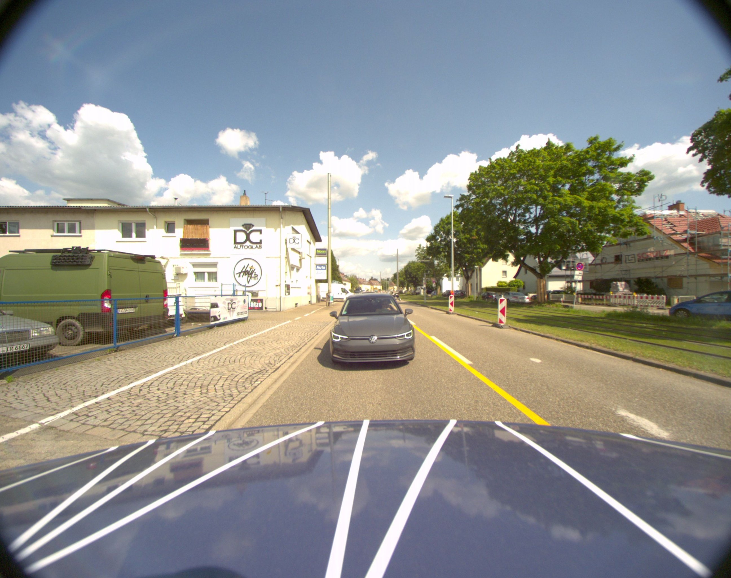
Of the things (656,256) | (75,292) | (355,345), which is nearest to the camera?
(355,345)

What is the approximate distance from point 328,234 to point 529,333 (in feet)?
59.9

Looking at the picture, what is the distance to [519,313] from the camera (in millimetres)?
17385

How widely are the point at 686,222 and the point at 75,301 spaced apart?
150 feet

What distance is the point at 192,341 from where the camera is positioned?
8.11m

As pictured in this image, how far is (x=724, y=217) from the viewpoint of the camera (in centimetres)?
2719

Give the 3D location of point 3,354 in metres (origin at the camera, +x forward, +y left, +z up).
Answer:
(4.48, 6.33, -1.08)

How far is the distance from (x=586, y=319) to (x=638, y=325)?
241 cm

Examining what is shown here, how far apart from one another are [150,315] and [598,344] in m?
12.9

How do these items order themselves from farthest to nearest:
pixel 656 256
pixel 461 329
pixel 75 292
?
pixel 656 256 > pixel 461 329 > pixel 75 292

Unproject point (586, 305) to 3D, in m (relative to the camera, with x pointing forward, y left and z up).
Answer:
(26.14, -22.33, -1.39)

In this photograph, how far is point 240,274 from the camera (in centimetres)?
1781

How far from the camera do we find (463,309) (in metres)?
20.8

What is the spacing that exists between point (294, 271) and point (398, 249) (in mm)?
34800

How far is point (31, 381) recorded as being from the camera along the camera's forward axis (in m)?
4.65

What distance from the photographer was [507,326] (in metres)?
10.9

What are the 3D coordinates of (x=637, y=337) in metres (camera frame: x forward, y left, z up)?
(8.73, -9.21, -1.54)

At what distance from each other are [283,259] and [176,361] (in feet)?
41.8

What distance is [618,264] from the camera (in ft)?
98.2

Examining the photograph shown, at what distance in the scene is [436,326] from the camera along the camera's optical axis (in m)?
11.3

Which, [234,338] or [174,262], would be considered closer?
[234,338]

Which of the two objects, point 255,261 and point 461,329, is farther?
point 255,261

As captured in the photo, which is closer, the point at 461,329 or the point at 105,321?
the point at 105,321
